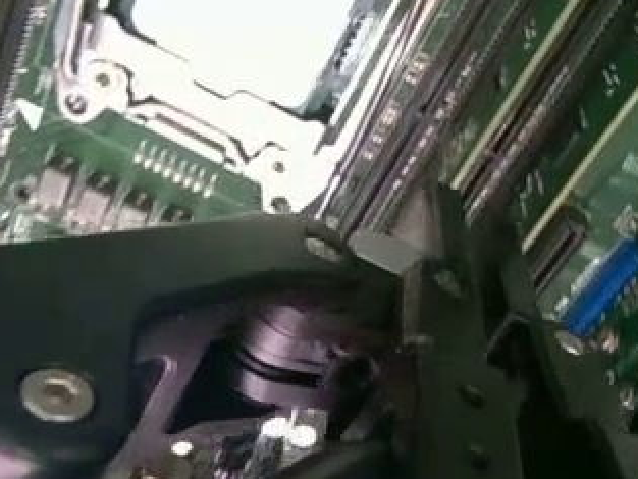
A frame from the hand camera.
- closer one (the surface at (x=147, y=431), the surface at (x=190, y=111)): The surface at (x=147, y=431)
- depth of the surface at (x=66, y=204): 22 centimeters
- farther one between the surface at (x=121, y=420) and the surface at (x=339, y=341): The surface at (x=339, y=341)
- the surface at (x=190, y=111) / the surface at (x=339, y=341) distance: 11 centimeters
